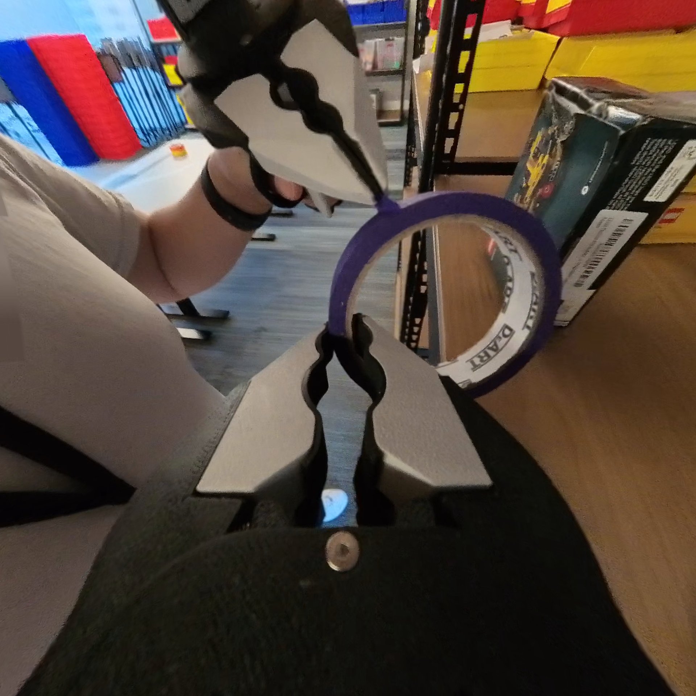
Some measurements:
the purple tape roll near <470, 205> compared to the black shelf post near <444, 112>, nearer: the purple tape roll
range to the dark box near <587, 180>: 172 mm
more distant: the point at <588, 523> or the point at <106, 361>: the point at <106, 361>
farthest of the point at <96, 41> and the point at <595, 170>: the point at <96, 41>
